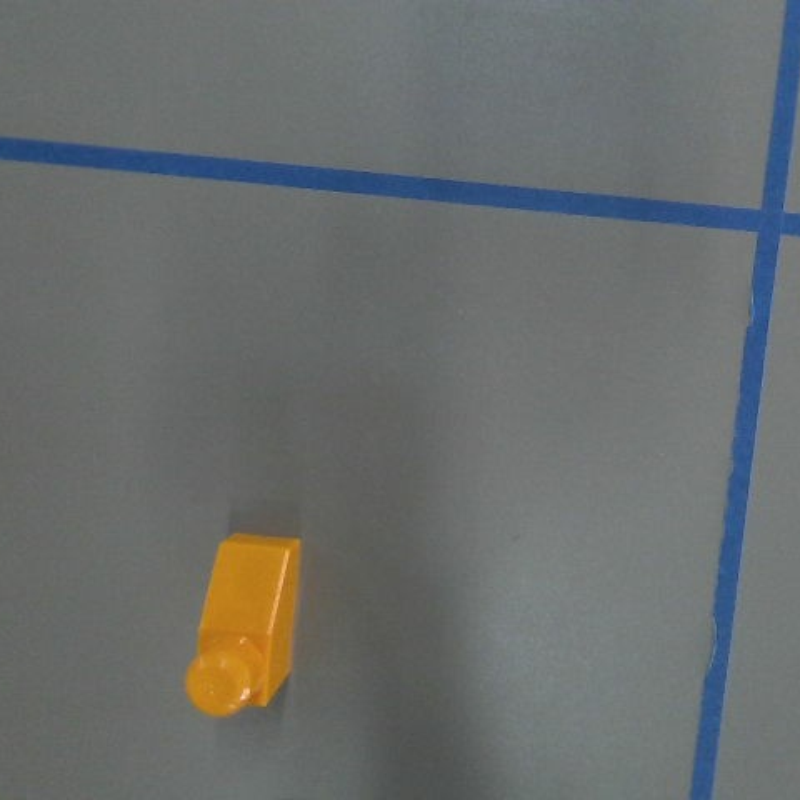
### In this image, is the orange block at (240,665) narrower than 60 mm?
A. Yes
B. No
A

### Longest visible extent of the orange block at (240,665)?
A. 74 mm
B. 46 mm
A

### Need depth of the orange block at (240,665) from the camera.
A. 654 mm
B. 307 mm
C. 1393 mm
B

